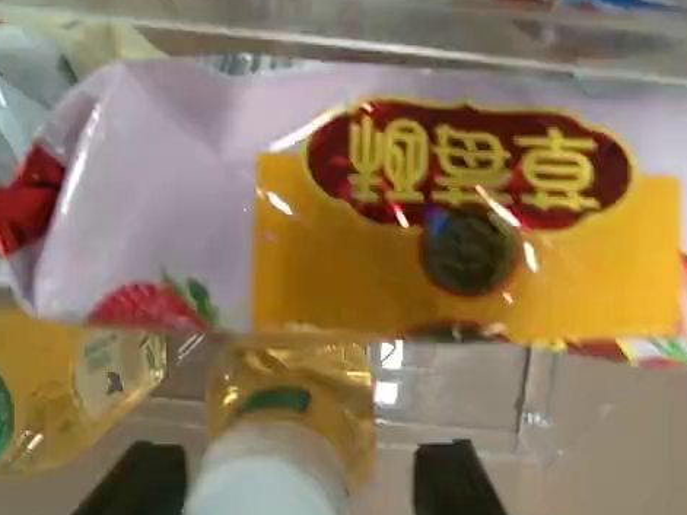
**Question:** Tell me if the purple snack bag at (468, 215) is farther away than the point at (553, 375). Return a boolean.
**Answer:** false

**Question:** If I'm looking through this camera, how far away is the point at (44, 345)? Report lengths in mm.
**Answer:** approximately 189 mm

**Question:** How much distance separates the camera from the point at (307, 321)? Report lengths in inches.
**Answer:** approximately 4.2 in

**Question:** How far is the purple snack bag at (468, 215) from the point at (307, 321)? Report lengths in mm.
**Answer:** approximately 36 mm

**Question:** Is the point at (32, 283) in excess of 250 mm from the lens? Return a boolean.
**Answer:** false

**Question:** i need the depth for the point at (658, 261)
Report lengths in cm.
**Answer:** approximately 10.6 cm

